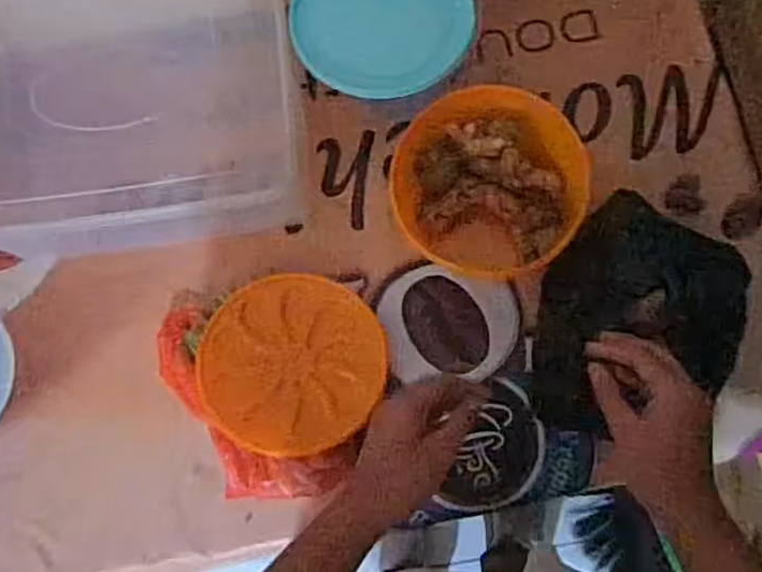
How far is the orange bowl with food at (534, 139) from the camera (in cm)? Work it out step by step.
Edges: (389, 180), (591, 180)
True size ~ 21.4 cm
Size in pixels = 591 - 389 = 202 px
Focal length ~ 720 px
Depth = focal length * true size / size in pixels = 720 * 21.4 / 202 = 76.3 cm
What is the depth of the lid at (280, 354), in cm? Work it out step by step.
Edges: (194, 365), (388, 365)
True size ~ 20.6 cm
Size in pixels = 388 - 194 = 194 px
Depth = focal length * true size / size in pixels = 720 * 20.6 / 194 = 76.5 cm
